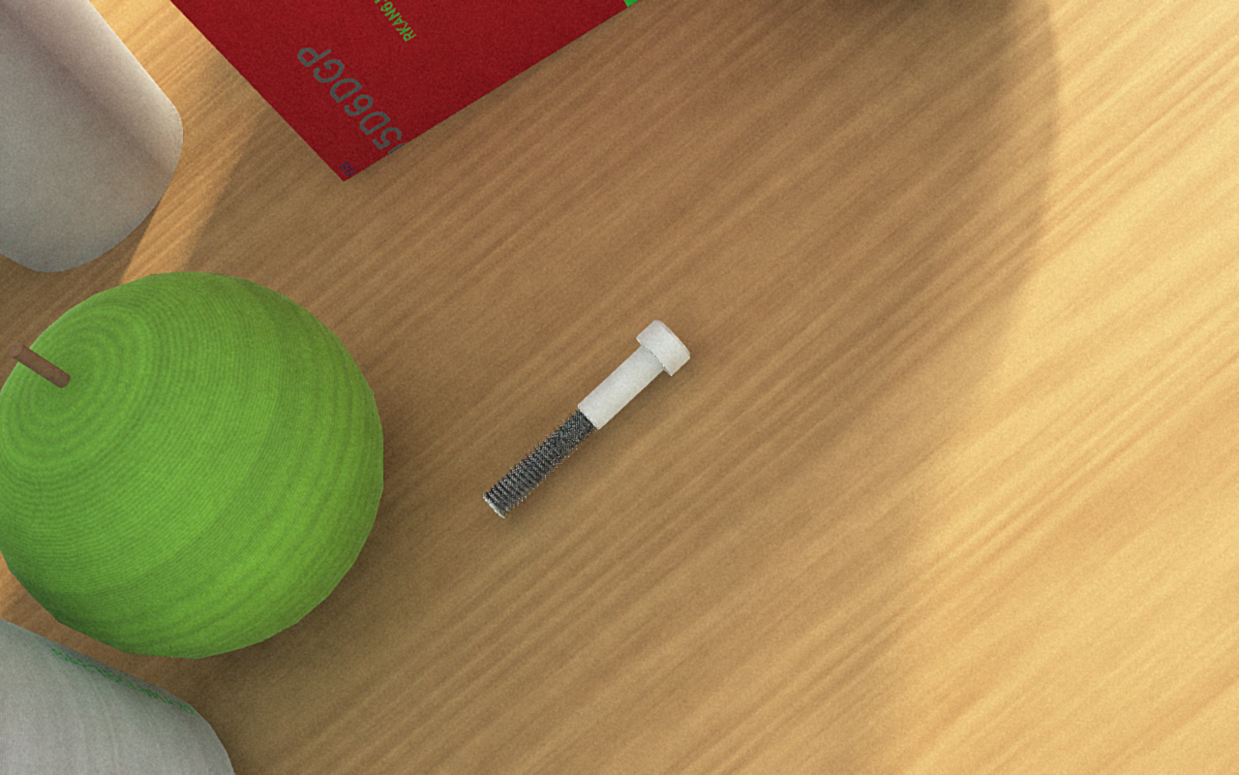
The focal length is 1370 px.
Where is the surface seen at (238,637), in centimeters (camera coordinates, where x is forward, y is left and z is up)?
(22.6, 6.3, -4.1)

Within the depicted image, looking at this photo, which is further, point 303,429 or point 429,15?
point 429,15

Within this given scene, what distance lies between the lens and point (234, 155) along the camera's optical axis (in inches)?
12.87

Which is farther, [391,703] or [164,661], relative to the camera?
[164,661]

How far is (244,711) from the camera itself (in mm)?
248

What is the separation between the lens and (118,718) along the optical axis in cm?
21.5

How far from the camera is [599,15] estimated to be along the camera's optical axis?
294mm

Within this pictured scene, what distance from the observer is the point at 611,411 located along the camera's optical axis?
24.0 cm

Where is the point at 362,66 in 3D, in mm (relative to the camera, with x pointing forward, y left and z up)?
(284, 53, 67)

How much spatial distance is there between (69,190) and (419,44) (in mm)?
92

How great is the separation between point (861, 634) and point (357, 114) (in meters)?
0.158

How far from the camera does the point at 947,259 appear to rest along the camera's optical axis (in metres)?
0.233

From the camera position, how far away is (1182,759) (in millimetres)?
182

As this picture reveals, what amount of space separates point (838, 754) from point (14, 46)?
21.9cm

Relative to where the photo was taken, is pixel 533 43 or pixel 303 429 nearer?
pixel 303 429

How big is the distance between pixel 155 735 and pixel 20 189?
14.3cm

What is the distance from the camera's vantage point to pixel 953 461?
215 millimetres
